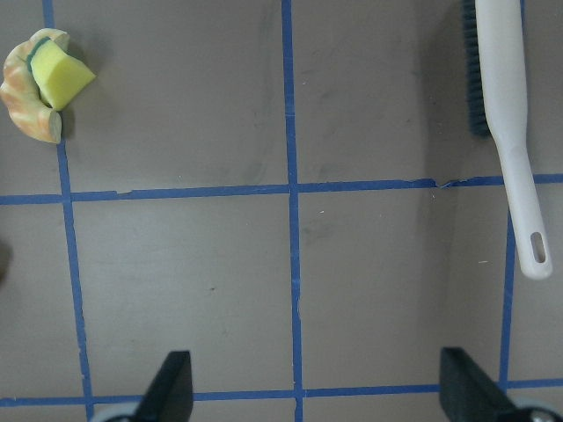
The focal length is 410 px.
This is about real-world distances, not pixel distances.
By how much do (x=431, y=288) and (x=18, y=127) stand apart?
1.586ft

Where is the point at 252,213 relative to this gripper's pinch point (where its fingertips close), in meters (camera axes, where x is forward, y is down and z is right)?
(0.283, -0.055, -0.048)

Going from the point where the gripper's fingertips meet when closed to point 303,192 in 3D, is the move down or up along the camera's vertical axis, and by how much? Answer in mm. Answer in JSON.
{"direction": "up", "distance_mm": 77}

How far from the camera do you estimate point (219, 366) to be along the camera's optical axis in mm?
470

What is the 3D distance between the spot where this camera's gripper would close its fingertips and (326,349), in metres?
0.33

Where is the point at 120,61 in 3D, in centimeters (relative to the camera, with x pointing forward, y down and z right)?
(42.0, -15.3, -17.2)

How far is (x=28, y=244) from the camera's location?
448 mm

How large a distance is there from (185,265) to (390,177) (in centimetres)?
24.5

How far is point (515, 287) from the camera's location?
1.494 ft

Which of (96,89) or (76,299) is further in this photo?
(76,299)

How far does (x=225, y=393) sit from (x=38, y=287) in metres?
0.24

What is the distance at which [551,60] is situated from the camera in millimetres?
418

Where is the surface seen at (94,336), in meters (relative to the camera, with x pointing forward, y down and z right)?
(0.464, 0.147, -0.220)

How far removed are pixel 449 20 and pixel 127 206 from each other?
390 mm

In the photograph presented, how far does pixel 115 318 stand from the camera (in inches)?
18.16

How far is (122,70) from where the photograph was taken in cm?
42.2

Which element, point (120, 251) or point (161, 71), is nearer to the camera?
point (161, 71)

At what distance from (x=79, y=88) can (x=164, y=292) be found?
0.769 ft

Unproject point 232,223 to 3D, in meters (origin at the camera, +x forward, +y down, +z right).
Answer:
(0.445, 0.017, -0.059)

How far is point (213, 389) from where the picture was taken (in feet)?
1.55

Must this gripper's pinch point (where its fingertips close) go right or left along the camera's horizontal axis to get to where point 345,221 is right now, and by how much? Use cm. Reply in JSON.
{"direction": "right", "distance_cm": 5.3}

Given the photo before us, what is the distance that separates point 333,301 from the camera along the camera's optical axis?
0.46m

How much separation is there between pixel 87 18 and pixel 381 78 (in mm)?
308

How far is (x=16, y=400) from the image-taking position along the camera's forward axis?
47.7cm

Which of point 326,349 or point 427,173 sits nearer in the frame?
point 427,173
